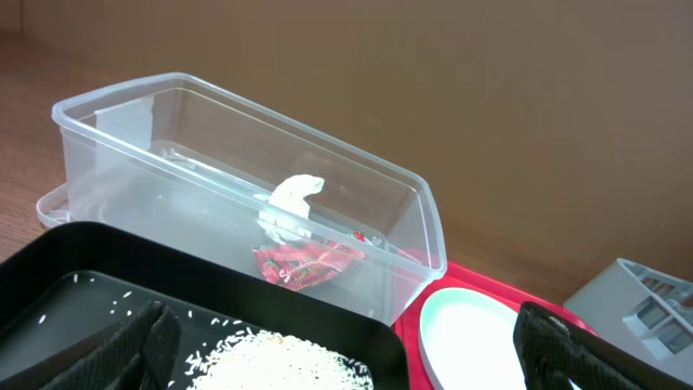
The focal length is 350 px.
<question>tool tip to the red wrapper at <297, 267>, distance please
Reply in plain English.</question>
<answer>Close to 18.7 cm.</answer>
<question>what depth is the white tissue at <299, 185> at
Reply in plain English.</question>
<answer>Its depth is about 37.8 cm.</answer>
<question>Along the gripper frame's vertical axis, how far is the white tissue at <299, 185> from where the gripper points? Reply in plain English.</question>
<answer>Go 8.4 cm down.</answer>
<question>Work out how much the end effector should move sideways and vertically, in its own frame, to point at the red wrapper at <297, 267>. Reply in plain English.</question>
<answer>Shift 3.9 cm to the left and 9.9 cm down.</answer>
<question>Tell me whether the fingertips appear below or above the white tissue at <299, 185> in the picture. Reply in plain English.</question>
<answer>In the picture, the fingertips are below the white tissue at <299, 185>.</answer>
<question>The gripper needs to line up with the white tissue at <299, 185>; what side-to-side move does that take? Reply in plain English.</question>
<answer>About 5.2 cm to the left.</answer>
